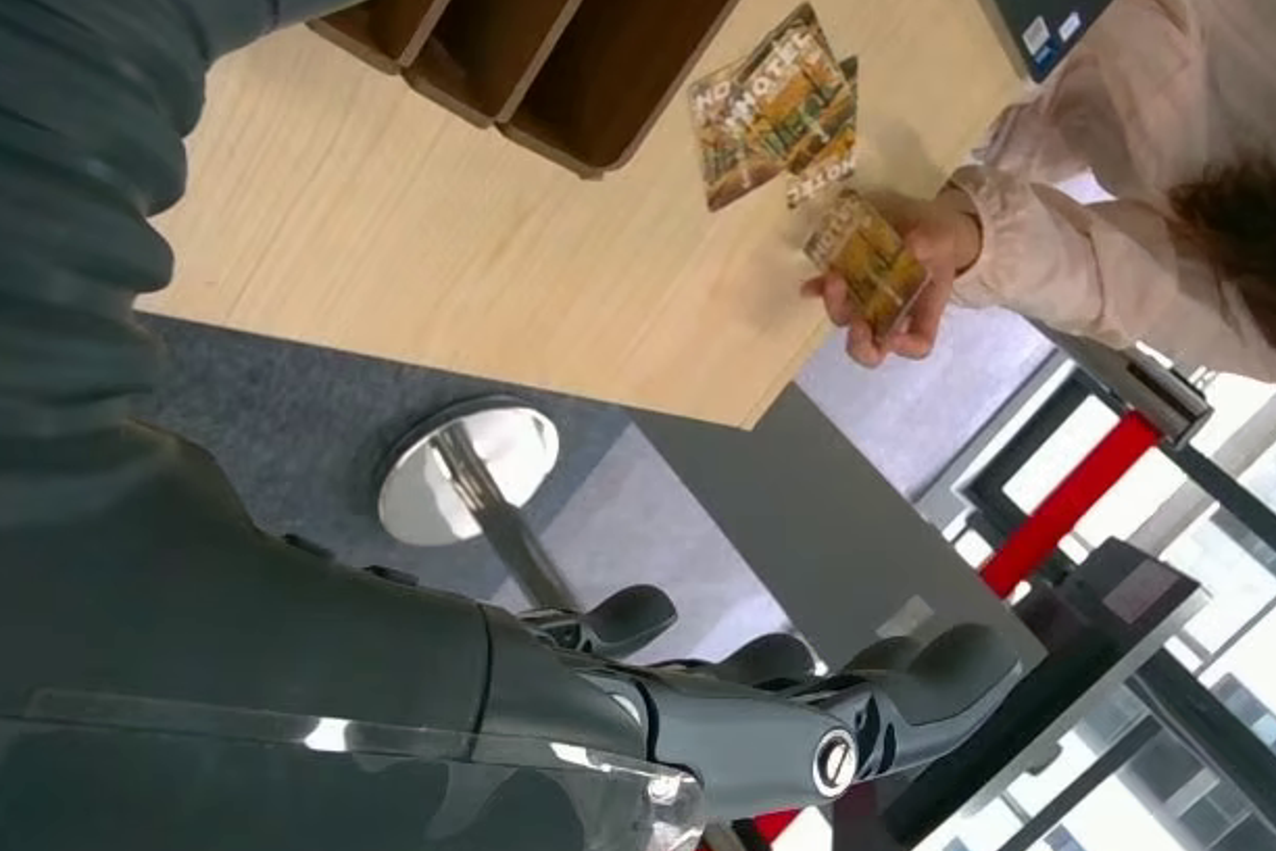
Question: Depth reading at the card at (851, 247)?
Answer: 60.2cm.

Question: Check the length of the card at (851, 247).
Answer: Estimated 8.3cm.

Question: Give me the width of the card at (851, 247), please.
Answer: 4.7cm

